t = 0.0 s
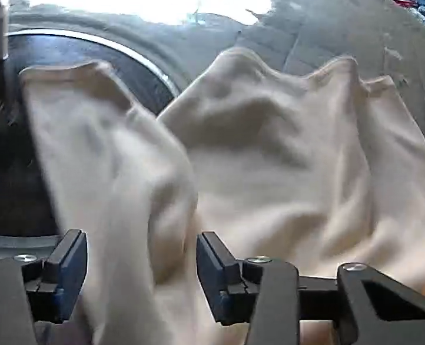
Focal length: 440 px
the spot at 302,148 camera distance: 314 mm.
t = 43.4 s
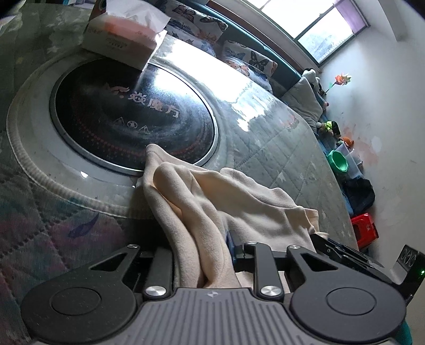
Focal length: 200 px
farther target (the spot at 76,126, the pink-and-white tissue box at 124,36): The pink-and-white tissue box at 124,36.
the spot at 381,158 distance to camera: 1582 mm.
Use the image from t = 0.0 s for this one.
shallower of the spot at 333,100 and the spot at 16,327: The spot at 16,327.
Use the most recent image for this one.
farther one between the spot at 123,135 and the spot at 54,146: The spot at 123,135.
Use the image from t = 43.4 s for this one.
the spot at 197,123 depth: 267 mm.
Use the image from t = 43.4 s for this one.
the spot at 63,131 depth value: 141 mm.
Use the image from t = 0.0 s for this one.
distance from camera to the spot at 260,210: 262 mm.
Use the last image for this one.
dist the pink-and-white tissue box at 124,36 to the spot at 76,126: 158 mm.
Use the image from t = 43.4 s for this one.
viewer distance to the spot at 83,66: 187 mm.
